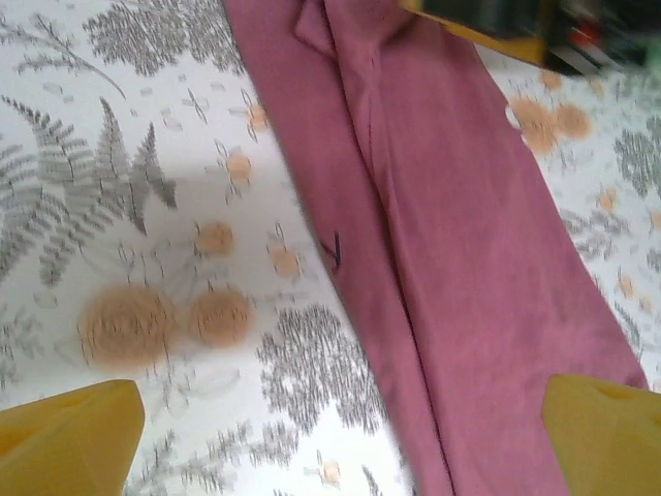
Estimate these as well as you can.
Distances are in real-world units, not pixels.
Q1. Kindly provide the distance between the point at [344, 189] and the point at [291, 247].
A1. ~0.046 metres.

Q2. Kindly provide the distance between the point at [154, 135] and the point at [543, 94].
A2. ~0.279 metres.

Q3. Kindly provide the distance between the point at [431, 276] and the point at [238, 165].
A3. ~0.124 metres.

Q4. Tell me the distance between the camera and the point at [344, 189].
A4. ~0.230 metres.

